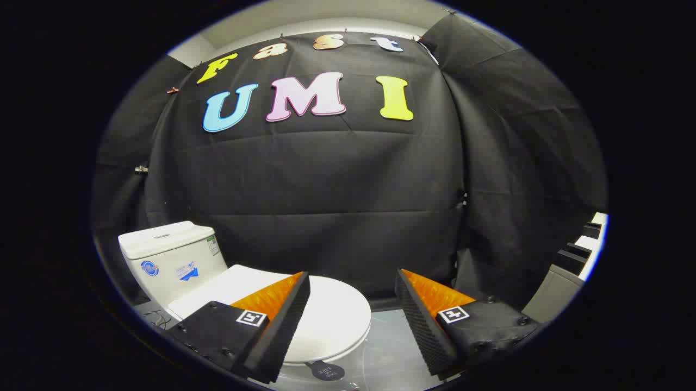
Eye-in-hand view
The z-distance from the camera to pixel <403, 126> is 72.2 cm.
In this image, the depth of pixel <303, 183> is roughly 69.2 cm.
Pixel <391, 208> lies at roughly 74.3 cm from the camera.
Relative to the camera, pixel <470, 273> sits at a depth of 70.6 cm.
